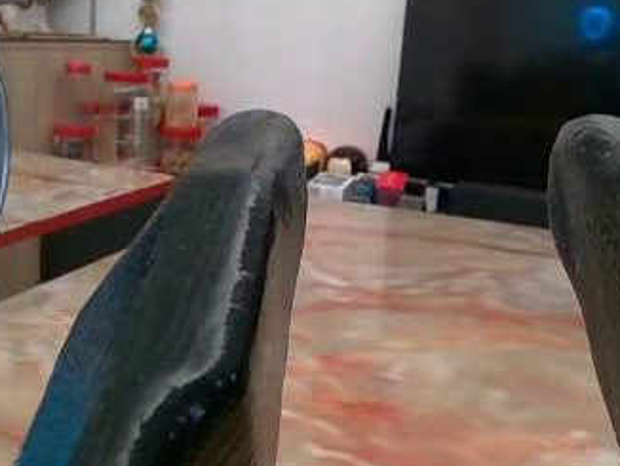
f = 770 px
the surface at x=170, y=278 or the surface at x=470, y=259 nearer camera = The surface at x=170, y=278
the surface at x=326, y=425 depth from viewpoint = 17.0 inches
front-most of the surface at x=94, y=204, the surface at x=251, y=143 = The surface at x=251, y=143
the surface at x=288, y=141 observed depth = 3.4 inches
